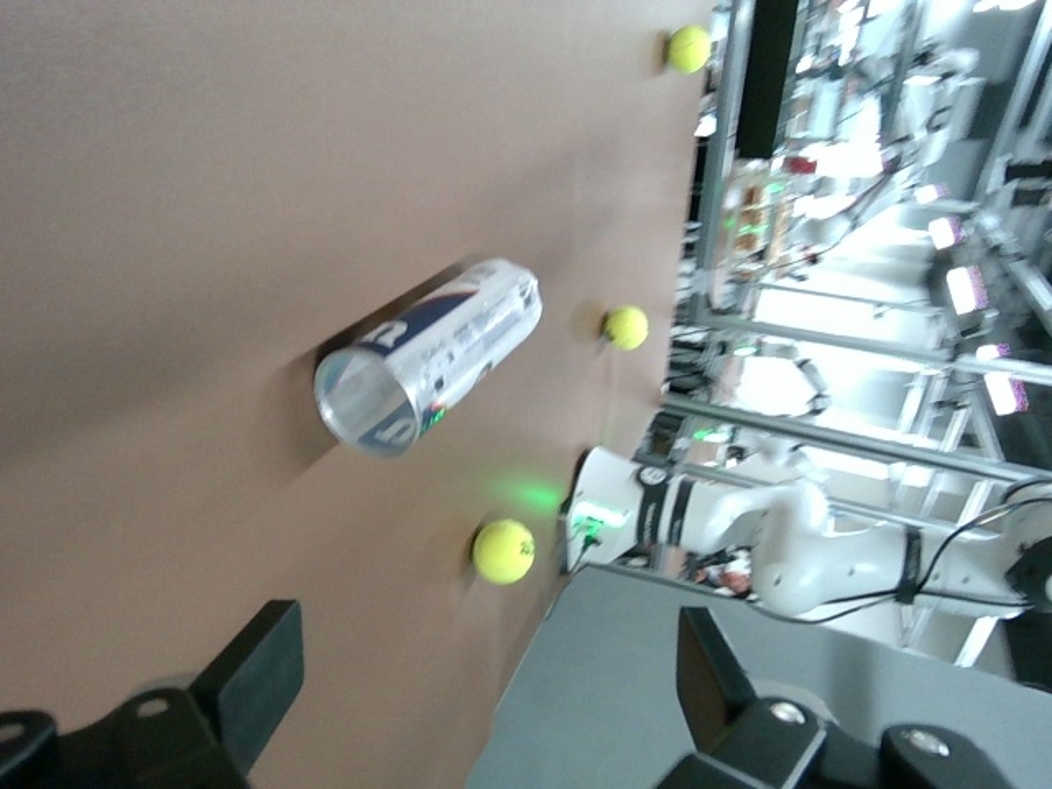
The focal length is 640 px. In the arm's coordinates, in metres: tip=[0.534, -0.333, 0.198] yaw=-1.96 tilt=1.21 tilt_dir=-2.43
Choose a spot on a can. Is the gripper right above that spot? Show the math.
Can: pixel (431, 354)
Going straight down, the gripper lands: left of the picture
Offset right in the picture ≈ 0.203 m
Offset up in the picture ≈ -0.034 m
Picture right, in the arm's axes = (cos(yaw), sin(yaw)) = (cos(-1.96), sin(-1.96)) = (-0.379, -0.925)
Picture up, in the arm's axes = (-sin(yaw), cos(yaw)) = (0.925, -0.379)
Move = offset right × picture right + offset up × picture up = 0.203 × (-0.379, -0.925) + (-0.034) × (0.925, -0.379) = (-0.108, -0.175) m
Target = tip + move = (0.534, -0.333) + (-0.108, -0.175) = (0.426, -0.508) m
Length of the move = √((-0.108)² + (-0.175)²) = 0.206 m
Lined up (within 0.02 m)? 0.206 ≥ 0.02, so no
